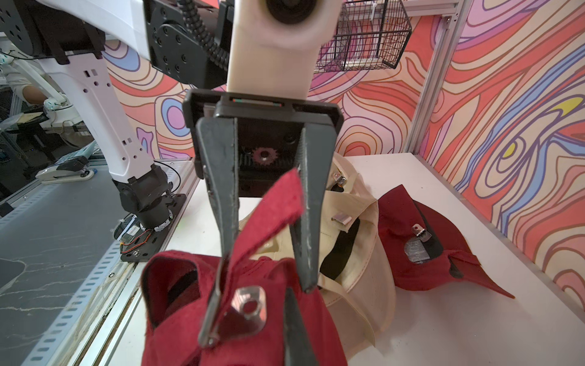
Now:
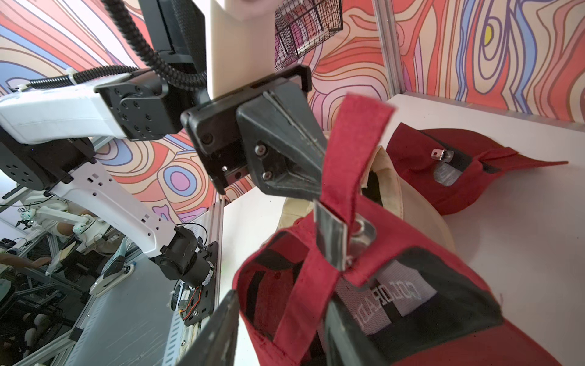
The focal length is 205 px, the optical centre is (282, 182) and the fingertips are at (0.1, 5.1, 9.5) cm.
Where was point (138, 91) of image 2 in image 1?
[185, 26]
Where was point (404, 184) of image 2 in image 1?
[377, 241]
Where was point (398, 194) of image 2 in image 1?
[370, 250]
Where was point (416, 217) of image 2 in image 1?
[374, 276]
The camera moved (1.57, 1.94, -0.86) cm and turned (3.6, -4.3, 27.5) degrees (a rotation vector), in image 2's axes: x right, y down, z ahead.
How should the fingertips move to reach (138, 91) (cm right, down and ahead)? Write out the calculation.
Same point in image 1: (185, 26)
Lens distortion: small, but non-square pixels can throw off triangulation
Depth by eye: about 20.6 cm
Right of the camera: about -14.5 cm
Down from the camera: about -8.5 cm
Offset = (right, down, depth) - fingertips = (-14.5, -8.5, 20.6) - (0.1, 5.1, 9.5) = (-14.6, -13.6, 11.1) cm
Would closing now pinch that exact spot? no
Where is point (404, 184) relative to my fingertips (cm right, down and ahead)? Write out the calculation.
Same point in image 1: (377, 241)
Lens distortion: small, but non-square pixels can throw off triangulation
Depth by eye: about 29.1 cm
Right of the camera = (x - centre x) * depth / focal length = (404 - 282) * 29.1 / 205 = 17.3 cm
Down from the camera = (y - centre y) * depth / focal length = (184 - 182) * 29.1 / 205 = 0.3 cm
Offset = (right, down, depth) - fingertips = (17.3, 0.3, 29.1) - (0.1, 5.1, 9.5) = (17.2, -4.8, 19.6) cm
Would closing now pinch that exact spot? no
